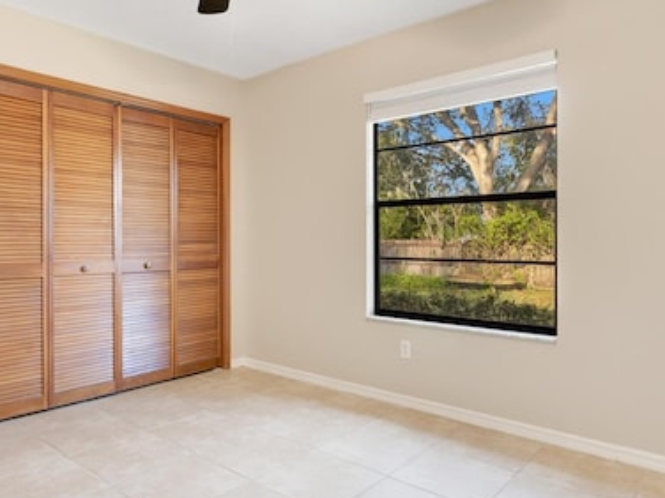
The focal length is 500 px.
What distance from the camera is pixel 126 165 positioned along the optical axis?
3521mm

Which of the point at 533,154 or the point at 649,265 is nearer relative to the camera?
the point at 649,265

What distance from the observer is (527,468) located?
7.98 feet

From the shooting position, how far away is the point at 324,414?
315cm

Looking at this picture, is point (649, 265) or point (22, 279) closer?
point (649, 265)

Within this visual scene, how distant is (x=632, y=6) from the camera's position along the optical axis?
251 centimetres

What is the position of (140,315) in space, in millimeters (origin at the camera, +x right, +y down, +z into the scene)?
(-1431, 493, 3622)

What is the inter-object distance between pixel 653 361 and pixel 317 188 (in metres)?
2.36

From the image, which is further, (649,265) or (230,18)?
(230,18)

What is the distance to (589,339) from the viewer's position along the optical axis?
2638 mm

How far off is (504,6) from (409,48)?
63 cm

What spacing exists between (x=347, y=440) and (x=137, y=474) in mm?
1095

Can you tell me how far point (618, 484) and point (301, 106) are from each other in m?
3.11

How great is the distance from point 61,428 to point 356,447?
1722 millimetres

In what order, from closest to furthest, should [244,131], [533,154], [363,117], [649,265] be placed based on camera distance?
[649,265] < [533,154] < [363,117] < [244,131]

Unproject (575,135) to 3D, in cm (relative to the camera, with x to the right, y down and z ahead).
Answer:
(127, -60, 268)

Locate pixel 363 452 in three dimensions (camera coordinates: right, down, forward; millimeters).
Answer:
(154, 1061, 2590)

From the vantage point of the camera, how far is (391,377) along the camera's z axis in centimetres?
340

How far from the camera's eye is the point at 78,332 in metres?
3.26

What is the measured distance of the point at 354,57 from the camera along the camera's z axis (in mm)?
3565

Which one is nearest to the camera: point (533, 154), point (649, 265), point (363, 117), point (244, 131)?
point (649, 265)

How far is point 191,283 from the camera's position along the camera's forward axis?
3.98 m

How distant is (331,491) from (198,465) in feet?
2.23
